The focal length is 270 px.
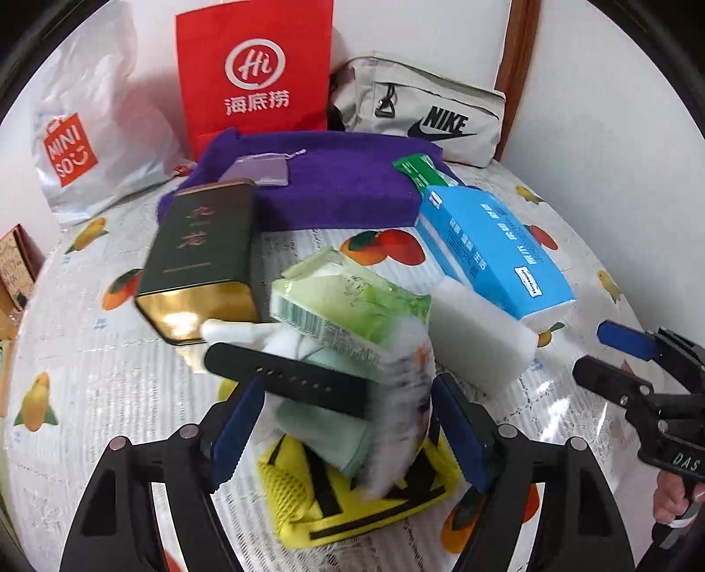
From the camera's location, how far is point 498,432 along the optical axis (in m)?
0.07

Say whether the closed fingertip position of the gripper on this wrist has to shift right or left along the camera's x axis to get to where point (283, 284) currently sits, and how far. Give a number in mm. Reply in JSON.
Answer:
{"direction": "left", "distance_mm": 32}

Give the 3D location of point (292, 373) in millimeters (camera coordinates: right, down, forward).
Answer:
(-28, 34, 131)

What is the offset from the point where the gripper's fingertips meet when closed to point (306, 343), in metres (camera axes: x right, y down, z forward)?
(-0.022, -0.014, 0.013)

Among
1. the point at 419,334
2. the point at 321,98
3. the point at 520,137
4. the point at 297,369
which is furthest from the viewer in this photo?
the point at 520,137

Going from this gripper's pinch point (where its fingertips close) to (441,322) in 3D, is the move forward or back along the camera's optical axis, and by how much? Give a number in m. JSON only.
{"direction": "forward", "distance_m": 0.033}

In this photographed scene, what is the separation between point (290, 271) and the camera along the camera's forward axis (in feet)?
0.46

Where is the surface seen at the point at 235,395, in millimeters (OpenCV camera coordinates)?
(-41, 33, 88)

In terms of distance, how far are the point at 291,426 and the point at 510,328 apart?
140 millimetres

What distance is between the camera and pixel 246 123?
0.33 meters

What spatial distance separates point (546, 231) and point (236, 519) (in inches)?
19.88

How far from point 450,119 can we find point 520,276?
364 millimetres

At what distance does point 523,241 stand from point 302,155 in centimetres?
32.5

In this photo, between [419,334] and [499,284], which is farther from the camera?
[499,284]

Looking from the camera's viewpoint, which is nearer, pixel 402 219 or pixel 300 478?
pixel 300 478

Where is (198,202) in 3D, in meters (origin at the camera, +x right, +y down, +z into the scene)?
(-0.118, -0.082, 0.178)

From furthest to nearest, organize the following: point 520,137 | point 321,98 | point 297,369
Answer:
point 520,137, point 321,98, point 297,369

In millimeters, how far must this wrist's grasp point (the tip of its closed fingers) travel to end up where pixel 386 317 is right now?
35

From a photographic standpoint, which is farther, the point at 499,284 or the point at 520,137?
the point at 520,137

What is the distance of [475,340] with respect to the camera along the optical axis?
6.04 inches

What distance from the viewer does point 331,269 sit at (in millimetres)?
146

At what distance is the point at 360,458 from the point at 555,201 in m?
0.72

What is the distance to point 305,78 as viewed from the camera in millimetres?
297

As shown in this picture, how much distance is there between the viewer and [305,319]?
13.0cm

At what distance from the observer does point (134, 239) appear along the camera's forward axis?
0.24 metres

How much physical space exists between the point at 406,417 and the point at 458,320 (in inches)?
3.06

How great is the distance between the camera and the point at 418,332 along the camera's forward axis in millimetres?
109
